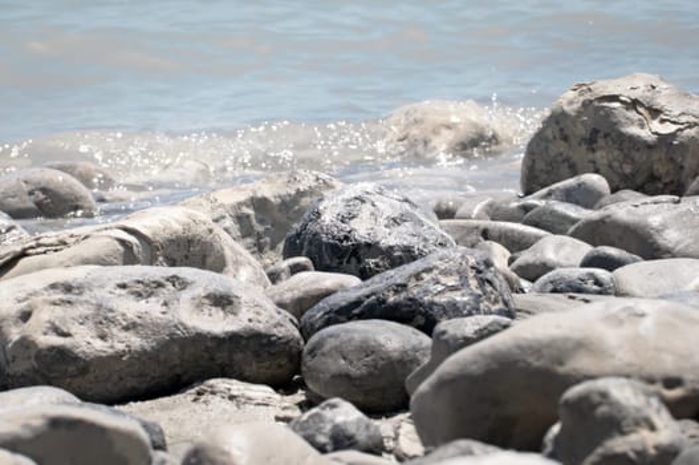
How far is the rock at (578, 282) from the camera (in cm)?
1107.8
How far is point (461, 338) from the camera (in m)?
7.645
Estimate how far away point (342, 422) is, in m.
7.430
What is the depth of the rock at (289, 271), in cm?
1209.4
